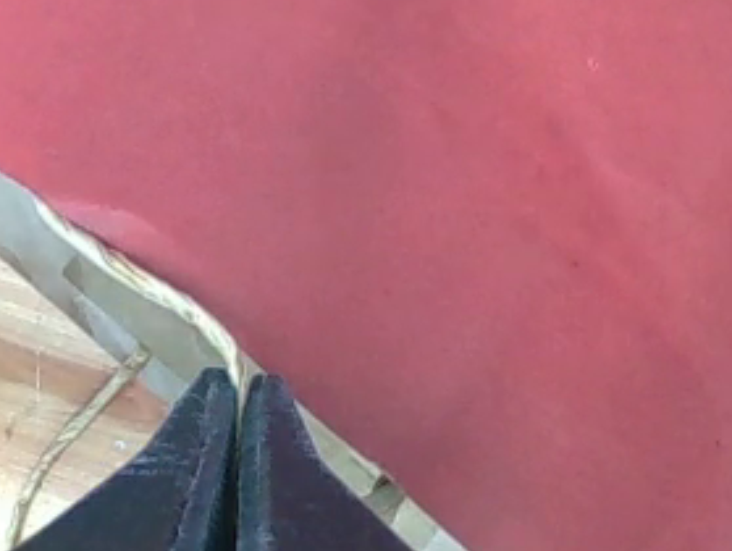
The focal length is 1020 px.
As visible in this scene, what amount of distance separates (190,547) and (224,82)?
11.5cm

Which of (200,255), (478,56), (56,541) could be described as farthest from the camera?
(478,56)

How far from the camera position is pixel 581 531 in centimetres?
17.6

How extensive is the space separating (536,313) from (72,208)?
83 millimetres

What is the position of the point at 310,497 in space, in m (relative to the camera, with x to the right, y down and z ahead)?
(-0.005, 0.021, 0.097)

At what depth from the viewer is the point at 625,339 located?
0.185 m

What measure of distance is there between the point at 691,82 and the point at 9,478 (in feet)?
0.845

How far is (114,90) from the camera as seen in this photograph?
0.588 feet

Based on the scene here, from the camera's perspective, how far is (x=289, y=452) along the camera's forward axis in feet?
0.362

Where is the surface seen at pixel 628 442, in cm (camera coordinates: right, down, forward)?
(4.5, 2.9, 18.1)

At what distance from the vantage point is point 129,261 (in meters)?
0.171

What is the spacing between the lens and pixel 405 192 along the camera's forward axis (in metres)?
0.183

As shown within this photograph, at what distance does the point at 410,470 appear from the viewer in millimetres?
171

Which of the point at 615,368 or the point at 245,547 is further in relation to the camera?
the point at 615,368

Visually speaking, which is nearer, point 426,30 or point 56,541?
point 56,541

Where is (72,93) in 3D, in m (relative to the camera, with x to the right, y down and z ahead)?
(-0.052, -0.032, 0.178)

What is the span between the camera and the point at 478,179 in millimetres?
187

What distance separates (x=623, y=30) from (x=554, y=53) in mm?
15

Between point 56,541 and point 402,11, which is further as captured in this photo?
point 402,11

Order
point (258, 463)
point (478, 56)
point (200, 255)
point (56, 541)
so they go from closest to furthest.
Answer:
point (56, 541) < point (258, 463) < point (200, 255) < point (478, 56)

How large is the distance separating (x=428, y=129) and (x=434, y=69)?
1.2 cm

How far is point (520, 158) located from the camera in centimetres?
19.0
